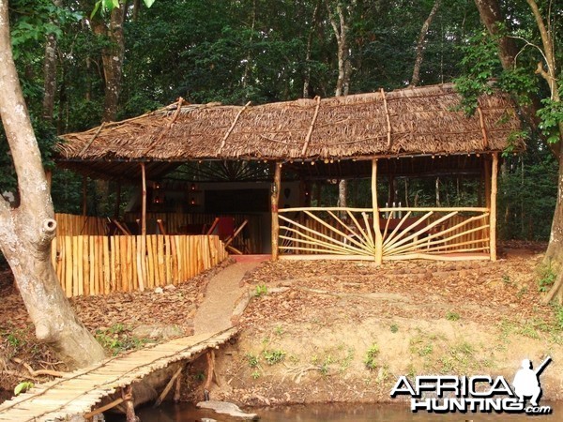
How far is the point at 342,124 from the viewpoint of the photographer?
1245 centimetres

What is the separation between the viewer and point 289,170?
1588 cm

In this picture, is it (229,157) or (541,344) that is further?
(229,157)

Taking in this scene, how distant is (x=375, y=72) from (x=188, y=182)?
24.9ft

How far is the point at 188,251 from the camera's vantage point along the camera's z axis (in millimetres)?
11492

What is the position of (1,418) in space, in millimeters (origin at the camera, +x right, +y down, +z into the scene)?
(-2221, 1648, 5328)

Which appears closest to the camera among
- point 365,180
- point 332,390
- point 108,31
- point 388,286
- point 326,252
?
point 332,390

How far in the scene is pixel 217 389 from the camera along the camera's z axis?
8.49 meters

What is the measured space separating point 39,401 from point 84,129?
12.8m

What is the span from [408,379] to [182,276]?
173 inches

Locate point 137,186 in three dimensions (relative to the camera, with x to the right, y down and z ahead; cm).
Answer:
(-336, -58, 1567)

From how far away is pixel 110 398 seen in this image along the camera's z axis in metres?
7.25

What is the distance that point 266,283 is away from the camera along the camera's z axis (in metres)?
10.6

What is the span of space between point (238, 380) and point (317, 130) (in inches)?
211

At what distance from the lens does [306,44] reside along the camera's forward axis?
20.7 m

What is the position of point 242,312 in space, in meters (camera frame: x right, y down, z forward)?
(-0.56, 1.46, 9.66)

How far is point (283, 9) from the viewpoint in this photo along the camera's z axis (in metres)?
21.2

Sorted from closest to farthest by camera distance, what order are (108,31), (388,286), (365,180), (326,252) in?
1. (388,286)
2. (326,252)
3. (108,31)
4. (365,180)

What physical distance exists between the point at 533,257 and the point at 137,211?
8.51 metres

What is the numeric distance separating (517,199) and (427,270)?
8.79m

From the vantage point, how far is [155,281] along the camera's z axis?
10914 mm

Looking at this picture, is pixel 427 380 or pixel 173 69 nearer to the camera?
pixel 427 380

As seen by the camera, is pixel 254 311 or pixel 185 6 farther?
pixel 185 6
